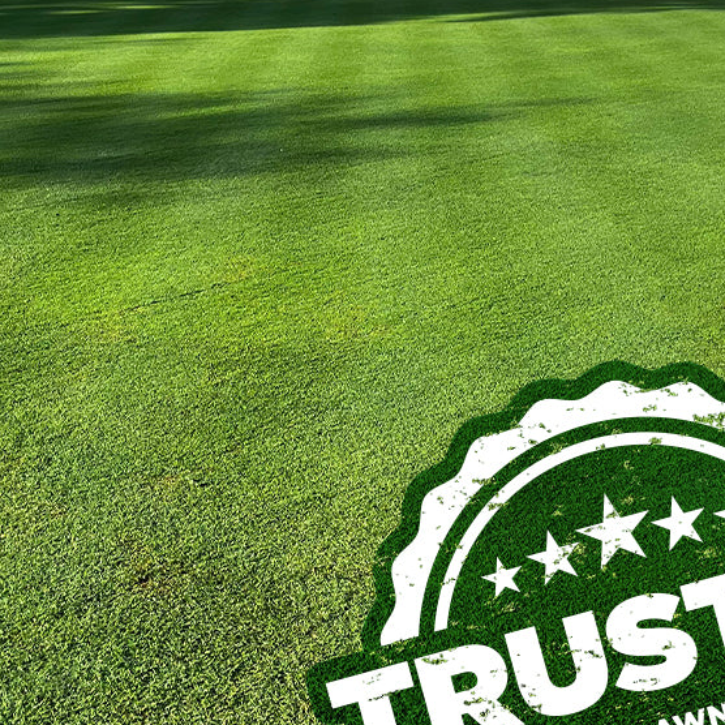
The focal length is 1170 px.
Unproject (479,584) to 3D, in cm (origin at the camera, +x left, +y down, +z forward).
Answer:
(-27, 52, 276)

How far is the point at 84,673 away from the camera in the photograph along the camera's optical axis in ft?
8.13

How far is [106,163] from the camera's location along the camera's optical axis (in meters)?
6.42

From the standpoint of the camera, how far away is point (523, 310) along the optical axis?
4.37 meters

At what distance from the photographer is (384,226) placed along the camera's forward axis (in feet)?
17.7

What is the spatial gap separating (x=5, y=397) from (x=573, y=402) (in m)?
1.76

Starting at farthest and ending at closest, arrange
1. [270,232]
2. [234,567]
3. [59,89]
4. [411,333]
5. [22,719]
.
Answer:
[59,89], [270,232], [411,333], [234,567], [22,719]

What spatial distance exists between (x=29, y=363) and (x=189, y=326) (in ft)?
1.98

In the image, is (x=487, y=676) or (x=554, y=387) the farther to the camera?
(x=554, y=387)

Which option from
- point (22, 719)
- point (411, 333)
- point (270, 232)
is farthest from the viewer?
point (270, 232)

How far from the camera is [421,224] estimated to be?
5414 millimetres

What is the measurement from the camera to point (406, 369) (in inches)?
153

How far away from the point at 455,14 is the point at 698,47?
3870 mm

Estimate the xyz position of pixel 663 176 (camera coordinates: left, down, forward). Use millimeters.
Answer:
(-1610, -997, 6259)

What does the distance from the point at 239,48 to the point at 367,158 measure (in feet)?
15.7

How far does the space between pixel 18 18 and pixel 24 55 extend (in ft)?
11.9

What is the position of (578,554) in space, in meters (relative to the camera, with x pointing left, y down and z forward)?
(-0.52, 0.46, 2.87)

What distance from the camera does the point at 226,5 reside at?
15475 millimetres

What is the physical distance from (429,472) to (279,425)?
526mm

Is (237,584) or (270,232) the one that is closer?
(237,584)

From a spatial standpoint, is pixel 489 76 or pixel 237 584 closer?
pixel 237 584

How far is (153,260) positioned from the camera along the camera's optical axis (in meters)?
4.90

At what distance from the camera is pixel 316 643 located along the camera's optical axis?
8.48 ft
